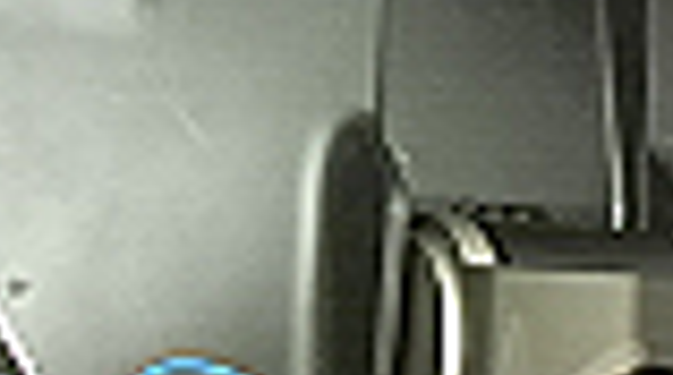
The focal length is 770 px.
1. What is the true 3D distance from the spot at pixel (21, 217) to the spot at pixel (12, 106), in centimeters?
~5.4 cm.
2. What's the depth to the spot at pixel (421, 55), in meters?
~0.483 m.
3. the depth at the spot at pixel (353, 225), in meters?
~0.395 m.
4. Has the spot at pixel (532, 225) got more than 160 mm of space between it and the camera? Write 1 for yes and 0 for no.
1
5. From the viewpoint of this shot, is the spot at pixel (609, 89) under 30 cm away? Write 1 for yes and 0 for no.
0
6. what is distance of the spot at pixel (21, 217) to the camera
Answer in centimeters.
~36.8 cm.
